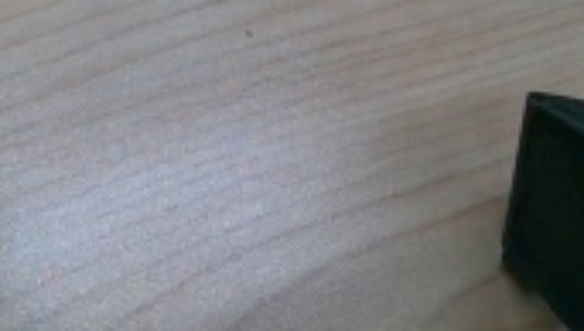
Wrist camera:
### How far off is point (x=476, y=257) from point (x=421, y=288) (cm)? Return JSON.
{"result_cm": 0.9}

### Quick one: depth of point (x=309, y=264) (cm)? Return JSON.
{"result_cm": 10.5}

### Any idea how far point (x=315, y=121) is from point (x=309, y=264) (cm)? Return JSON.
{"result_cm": 2.2}

